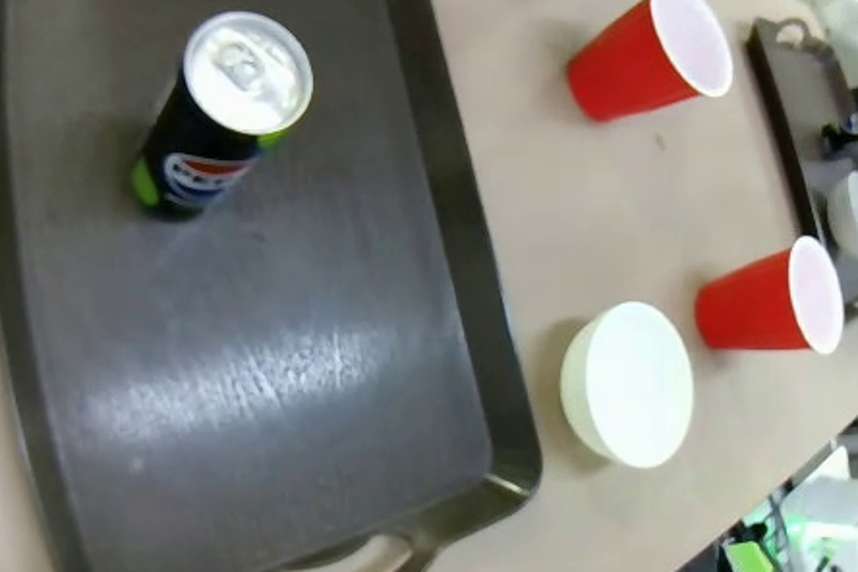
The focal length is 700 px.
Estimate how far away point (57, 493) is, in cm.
26.6
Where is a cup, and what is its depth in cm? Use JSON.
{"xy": [661, 57], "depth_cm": 46.1}
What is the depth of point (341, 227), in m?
0.39
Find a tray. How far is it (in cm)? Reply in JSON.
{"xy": [271, 381], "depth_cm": 35.1}
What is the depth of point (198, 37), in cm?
23.2
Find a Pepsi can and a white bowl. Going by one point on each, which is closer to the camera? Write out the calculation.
Pepsi can: pixel (240, 91), depth ≈ 24.1 cm
White bowl: pixel (627, 377), depth ≈ 46.4 cm
Comparison: 24.1 < 46.4
Answer: Pepsi can
